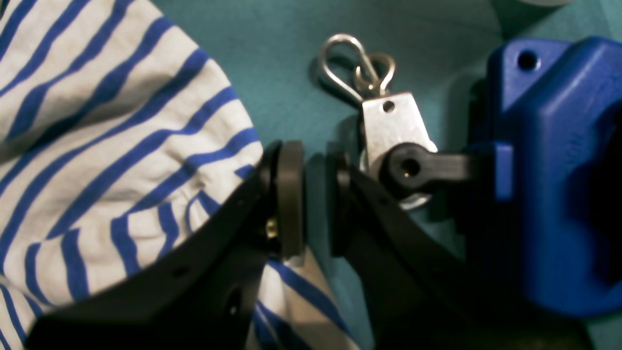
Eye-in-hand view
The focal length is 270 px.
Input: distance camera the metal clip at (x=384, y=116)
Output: 9.9 cm
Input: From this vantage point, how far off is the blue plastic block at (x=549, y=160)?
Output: 8.5 cm
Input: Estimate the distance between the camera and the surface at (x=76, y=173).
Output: 10.2 cm
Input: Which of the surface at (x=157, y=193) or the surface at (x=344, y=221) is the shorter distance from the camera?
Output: The surface at (x=344, y=221)
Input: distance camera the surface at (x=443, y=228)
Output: 11.9 cm
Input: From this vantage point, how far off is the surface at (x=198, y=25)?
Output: 11.1 cm
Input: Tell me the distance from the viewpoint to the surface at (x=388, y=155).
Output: 9.2 cm
